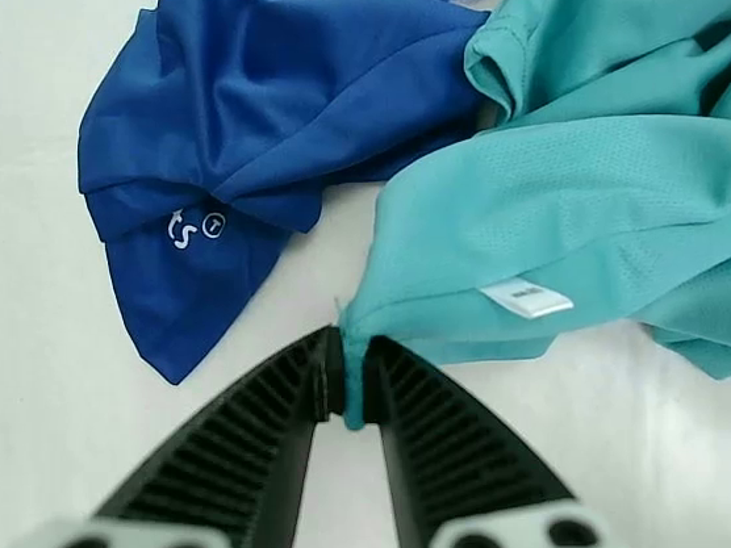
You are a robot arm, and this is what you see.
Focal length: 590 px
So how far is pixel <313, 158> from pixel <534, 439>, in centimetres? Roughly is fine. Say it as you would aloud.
Fourteen centimetres
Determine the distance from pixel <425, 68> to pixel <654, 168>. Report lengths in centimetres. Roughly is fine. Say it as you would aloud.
Ten centimetres
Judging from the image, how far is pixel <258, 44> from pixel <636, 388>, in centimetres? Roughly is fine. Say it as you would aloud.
Twenty-one centimetres
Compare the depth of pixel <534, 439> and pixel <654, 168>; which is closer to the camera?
Pixel <654, 168>
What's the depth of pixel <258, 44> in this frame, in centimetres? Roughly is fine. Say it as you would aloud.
Twenty-five centimetres
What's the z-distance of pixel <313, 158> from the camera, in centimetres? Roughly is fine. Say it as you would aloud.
Twenty-four centimetres
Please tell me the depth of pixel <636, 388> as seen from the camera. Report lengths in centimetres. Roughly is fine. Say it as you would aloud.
Twenty-two centimetres
